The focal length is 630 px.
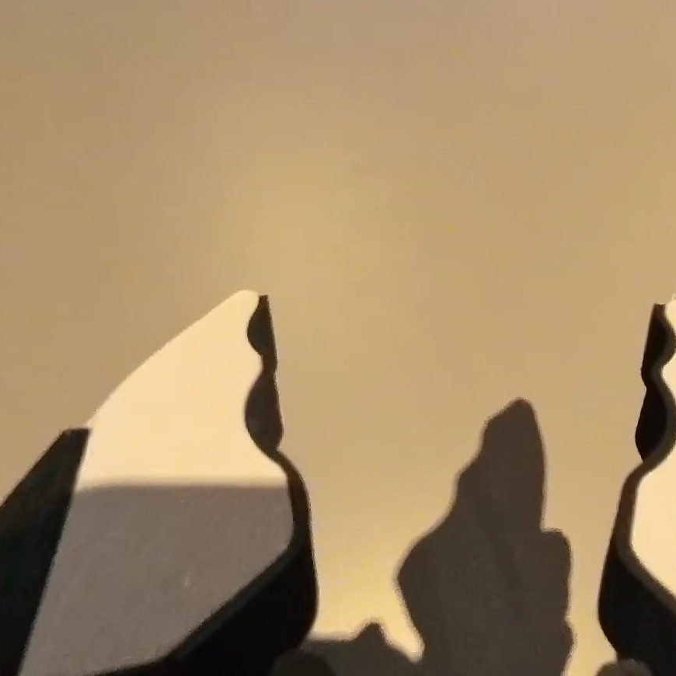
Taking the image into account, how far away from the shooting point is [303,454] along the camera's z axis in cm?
20.1

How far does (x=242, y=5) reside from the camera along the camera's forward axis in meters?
0.304

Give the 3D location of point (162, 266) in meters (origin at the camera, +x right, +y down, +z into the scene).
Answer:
(-0.057, -0.025, 0.234)

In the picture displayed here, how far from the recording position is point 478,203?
0.249 metres

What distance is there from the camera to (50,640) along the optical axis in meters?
0.068

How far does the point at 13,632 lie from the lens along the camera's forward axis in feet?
0.229

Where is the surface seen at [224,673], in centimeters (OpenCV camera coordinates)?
(-1.1, 3.6, 7.1)

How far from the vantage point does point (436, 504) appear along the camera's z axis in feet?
0.629

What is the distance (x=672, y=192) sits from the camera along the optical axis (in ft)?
0.833

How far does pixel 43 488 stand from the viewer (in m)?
0.086

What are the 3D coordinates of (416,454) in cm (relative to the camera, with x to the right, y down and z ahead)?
(2.7, 3.8, 20.0)

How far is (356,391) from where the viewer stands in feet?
0.691
